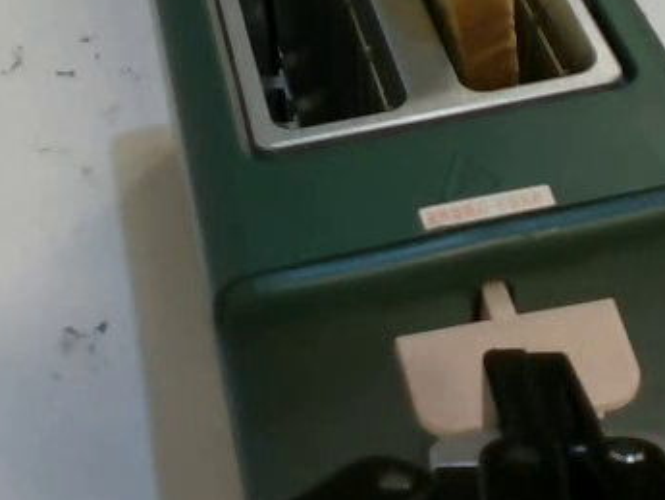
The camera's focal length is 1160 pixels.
1. Estimate how far from the lens the surface at (87, 311) is.
456 mm
2. Estimate how far from the lens the surface at (251, 211) is.
269 mm
3. Estimate how far from the lens the surface at (307, 417) is.
291 mm
